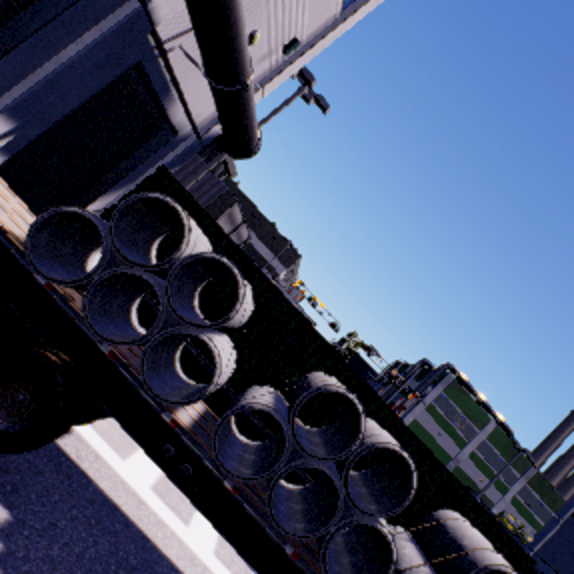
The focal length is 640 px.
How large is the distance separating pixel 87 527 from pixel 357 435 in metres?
3.18

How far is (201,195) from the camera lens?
41907 mm

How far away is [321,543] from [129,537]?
249 cm

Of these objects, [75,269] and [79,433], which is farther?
[79,433]

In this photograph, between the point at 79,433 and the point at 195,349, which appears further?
the point at 195,349

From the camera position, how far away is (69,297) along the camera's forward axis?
751 cm

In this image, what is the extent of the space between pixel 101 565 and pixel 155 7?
383 inches

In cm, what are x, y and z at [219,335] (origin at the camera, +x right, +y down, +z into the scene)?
(-82, 63, 868)

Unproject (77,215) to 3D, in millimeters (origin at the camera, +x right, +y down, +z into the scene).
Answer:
(-2226, -791, 7528)

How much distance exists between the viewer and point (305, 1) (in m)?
17.6

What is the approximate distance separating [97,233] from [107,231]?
145 centimetres

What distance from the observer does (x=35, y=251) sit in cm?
747

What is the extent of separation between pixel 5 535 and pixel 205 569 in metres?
3.85

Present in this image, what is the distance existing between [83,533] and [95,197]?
1299 centimetres

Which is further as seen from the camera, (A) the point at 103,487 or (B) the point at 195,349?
(B) the point at 195,349

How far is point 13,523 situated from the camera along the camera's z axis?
651 centimetres

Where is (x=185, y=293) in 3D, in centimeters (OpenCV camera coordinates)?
(-120, 8, 835)

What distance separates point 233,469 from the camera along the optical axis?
7.27m

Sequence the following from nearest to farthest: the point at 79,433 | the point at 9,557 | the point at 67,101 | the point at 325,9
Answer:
1. the point at 9,557
2. the point at 79,433
3. the point at 67,101
4. the point at 325,9

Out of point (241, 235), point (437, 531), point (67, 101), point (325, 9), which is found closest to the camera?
point (437, 531)

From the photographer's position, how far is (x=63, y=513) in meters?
7.43

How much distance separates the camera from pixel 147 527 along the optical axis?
352 inches

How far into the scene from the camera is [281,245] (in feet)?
261
